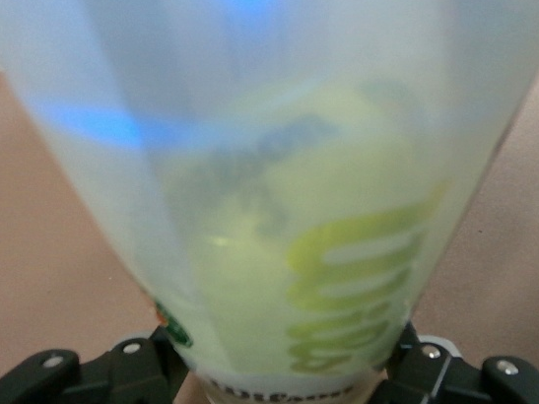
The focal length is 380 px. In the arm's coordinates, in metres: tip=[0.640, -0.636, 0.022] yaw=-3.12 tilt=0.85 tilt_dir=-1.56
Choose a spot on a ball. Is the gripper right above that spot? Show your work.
Ball: pixel (323, 273)
Spot straight below the gripper: (292, 324)
Error right in the picture: about 0.012 m
Error up in the picture: about -0.007 m, after correcting for the viewing angle (in raw pixels, the point is above the landing spot)
Picture right, in the arm's axes = (cos(yaw), sin(yaw)) = (cos(-3.12), sin(-3.12)) = (-1.000, -0.022)
Picture up, in the arm's axes = (-sin(yaw), cos(yaw)) = (0.022, -1.000)
Move = error right * picture right + error up * picture up = 0.012 * (-1.000, -0.022) + (-0.007) * (0.022, -1.000) = (-0.012, 0.007) m
Goal = tip + move = (0.640, -0.636) + (-0.012, 0.007) = (0.628, -0.629) m
Length of the move = sqrt((-0.012)^2 + 0.007^2) = 0.014 m
Lined up (within 0.02 m)? 0.014 < 0.02, so yes
